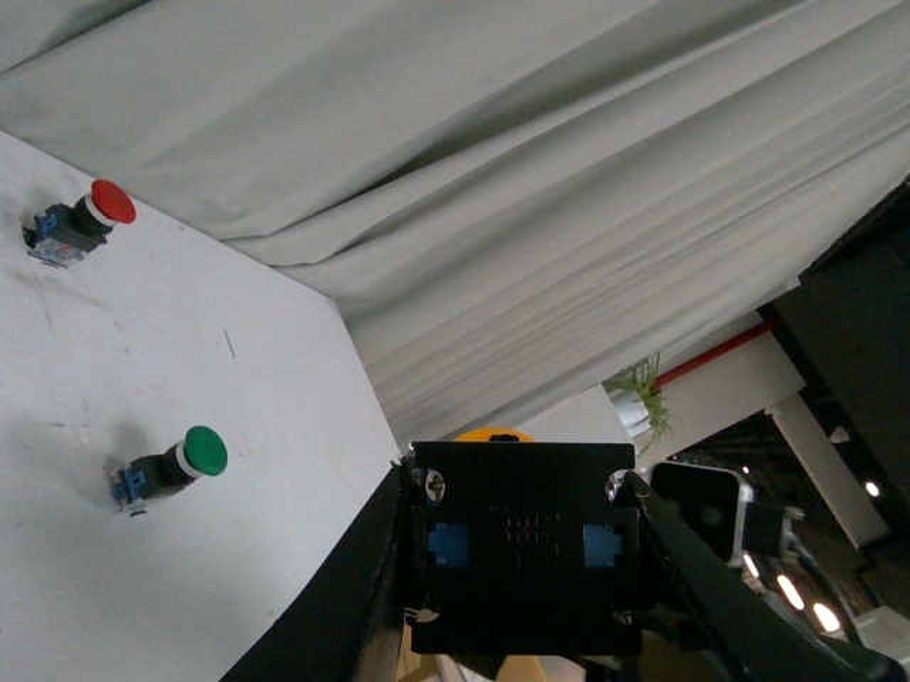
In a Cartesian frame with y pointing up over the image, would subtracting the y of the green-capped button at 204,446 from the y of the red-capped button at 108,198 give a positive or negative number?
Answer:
positive
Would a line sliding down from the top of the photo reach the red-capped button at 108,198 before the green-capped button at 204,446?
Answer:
yes
